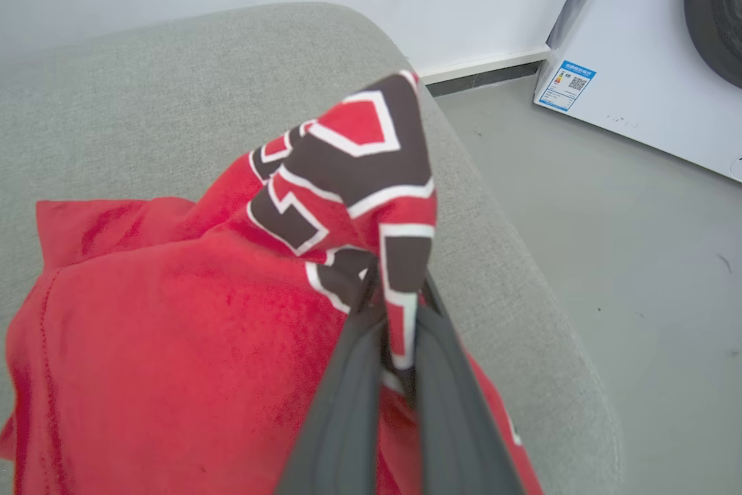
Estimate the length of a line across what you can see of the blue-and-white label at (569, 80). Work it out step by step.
Physical span ≈ 9.2 cm
Edges: (551, 106), (580, 66)
Span in the image = √((580 − 551)² + (106 − 66)²) = 49 px
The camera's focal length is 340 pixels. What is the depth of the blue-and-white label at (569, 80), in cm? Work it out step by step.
Distance from the camera = focal length × physical span / span in the image = 340 × 9.2 / 49 = 63.8 cm
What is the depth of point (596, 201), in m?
0.659
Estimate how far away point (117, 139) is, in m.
0.214
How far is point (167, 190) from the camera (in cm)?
20.2
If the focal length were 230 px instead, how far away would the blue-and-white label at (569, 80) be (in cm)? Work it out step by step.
Distance from the camera = focal length × physical span / span in the image = 230 × 9.2 / 49 = 43.2 cm
